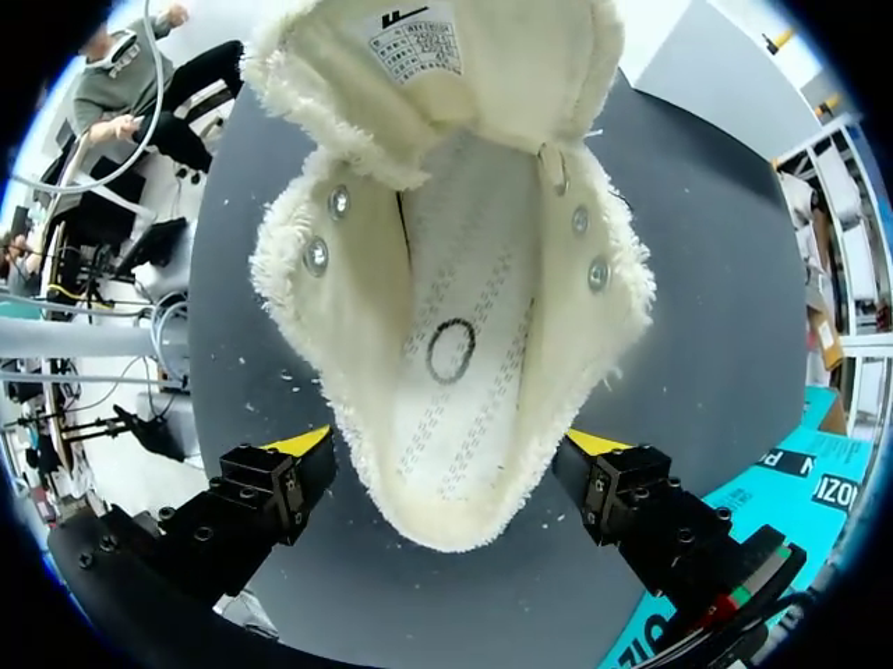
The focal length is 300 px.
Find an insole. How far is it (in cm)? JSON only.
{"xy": [472, 219], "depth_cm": 15.7}
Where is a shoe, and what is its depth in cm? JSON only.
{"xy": [448, 261], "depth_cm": 15.2}
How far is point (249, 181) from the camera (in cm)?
16.0
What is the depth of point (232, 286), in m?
0.157
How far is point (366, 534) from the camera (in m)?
0.151
